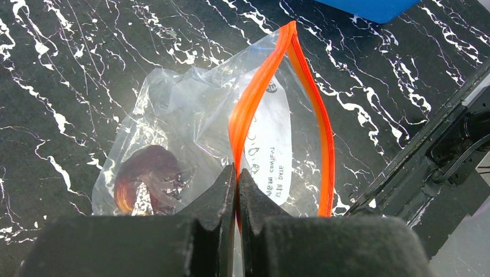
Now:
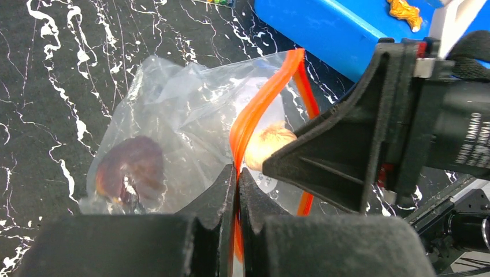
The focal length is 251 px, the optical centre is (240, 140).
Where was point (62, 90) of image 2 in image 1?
[30, 88]
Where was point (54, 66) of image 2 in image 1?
[15, 65]
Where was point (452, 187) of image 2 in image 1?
[462, 91]
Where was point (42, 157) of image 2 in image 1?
[29, 158]
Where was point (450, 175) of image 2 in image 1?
[457, 79]
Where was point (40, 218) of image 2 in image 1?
[44, 217]
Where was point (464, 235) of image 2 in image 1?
[483, 134]
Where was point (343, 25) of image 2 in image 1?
out of view
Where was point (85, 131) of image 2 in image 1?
[65, 123]
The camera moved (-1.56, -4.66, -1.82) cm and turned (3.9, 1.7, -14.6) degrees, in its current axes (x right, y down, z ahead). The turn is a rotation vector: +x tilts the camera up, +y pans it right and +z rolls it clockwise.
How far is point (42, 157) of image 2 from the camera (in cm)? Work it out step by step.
Same point in image 1: (29, 158)
Lens distortion: small
Without the rotation = (29, 158) rotated by (-3.9, -1.7, 14.6) degrees = (16, 119)
Parallax in y = 119 − 157 = -38 px
Pixels from centre = 119 − 140 = -21 px
Depth = (focal length × move down − pixels from centre × move ahead) ÷ parallax = (251 × (-4.66) − (-21) × (-1.82)) ÷ (-38) = (-1169.66 − 38.22) ÷ (-38) = -1207.88 ÷ (-38) = 31.8 cm
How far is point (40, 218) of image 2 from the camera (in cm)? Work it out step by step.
Same point in image 1: (44, 217)
Lens distortion: small
Without the rotation = (44, 217) rotated by (-3.9, -1.7, 14.6) degrees = (12, 182)
Parallax in y = 182 − 218 = -36 px
Pixels from centre = 182 − 140 = 42 px
Depth = (focal length × move down − pixels from centre × move ahead) ÷ parallax = (251 × (-4.66) − 42 × (-1.82)) ÷ (-36) = (-1169.66 − (-76.44)) ÷ (-36) = -1093.22 ÷ (-36) = 30.4 cm
